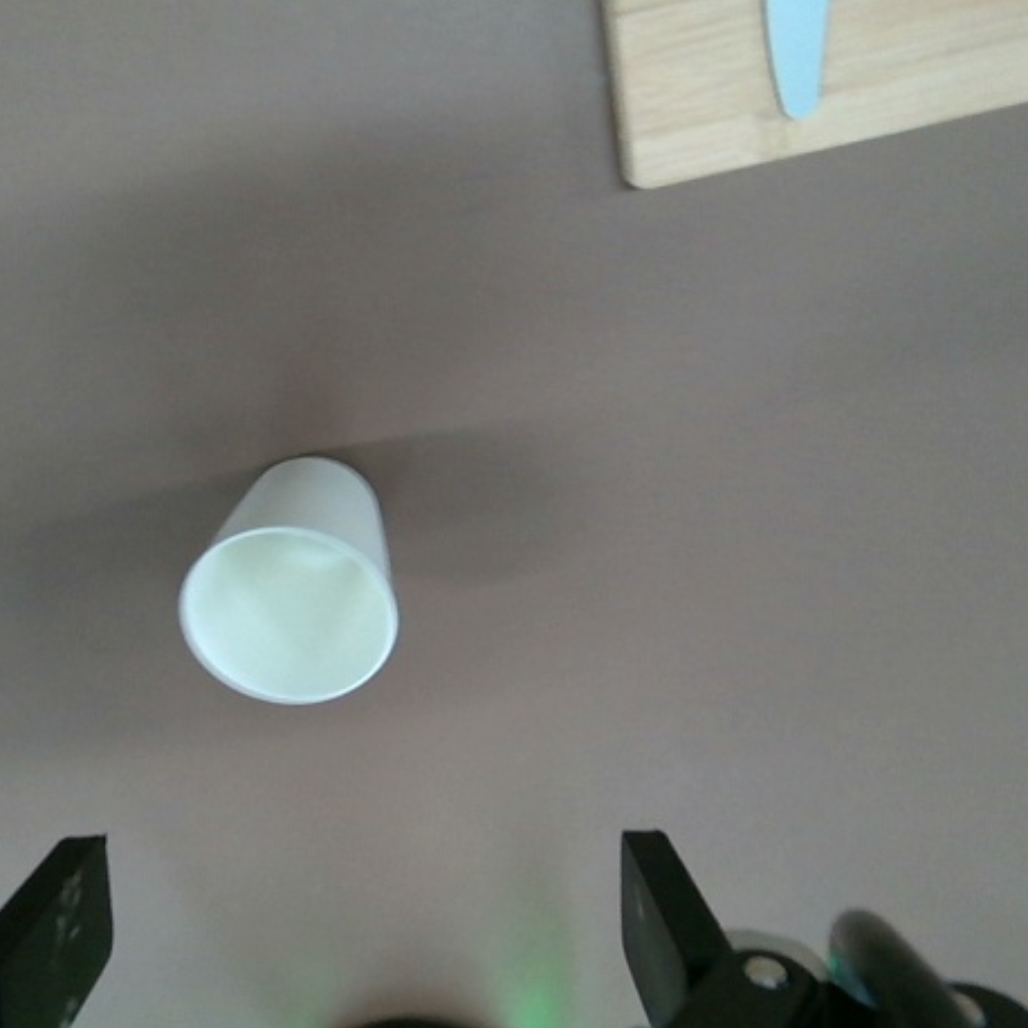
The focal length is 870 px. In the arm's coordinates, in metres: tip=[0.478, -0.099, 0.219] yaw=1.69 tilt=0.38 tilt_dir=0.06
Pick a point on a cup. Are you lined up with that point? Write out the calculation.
Cup: at (288, 582)
Where the gripper would land: (403, 415)
Offset right in the picture ≈ -0.047 m
Offset up in the picture ≈ -0.058 m
Picture right, in the arm's axes = (cos(yaw), sin(yaw)) = (cos(1.69), sin(1.69)) = (-0.119, 0.993)
Picture up, in the arm's axes = (-sin(yaw), cos(yaw)) = (-0.993, -0.119)
Move = offset right · picture right + offset up · picture up = -0.047 · (-0.119, 0.993) + (-0.058) · (-0.993, -0.119) = (0.063, -0.040) m
Target = tip + move = (0.478, -0.099) + (0.063, -0.040) = (0.541, -0.139) m
Distance to move = √(0.063² + (-0.040)²) = 0.075 m
Lined up (within 0.02 m)? 0.075 ≥ 0.02, so no
